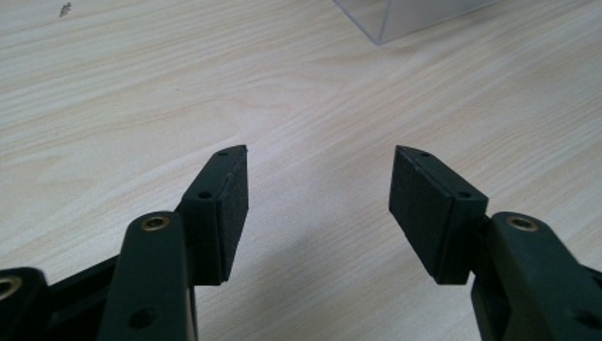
Operator: what depth is the spot at pixel (443, 111) at
Write numbers in words.
Robot: seventeen centimetres
Operator: Is the distance from the camera to the spot at pixel (57, 144) greater than the distance to the spot at pixel (107, 250)?
Robot: yes
Operator: Tell me how far into the scene the spot at pixel (209, 279) sits, measured from the camera. Write numbers in words.
Robot: eight centimetres
Operator: Give me the range from the camera to the spot at pixel (321, 158). Write numbers in words.
Robot: sixteen centimetres
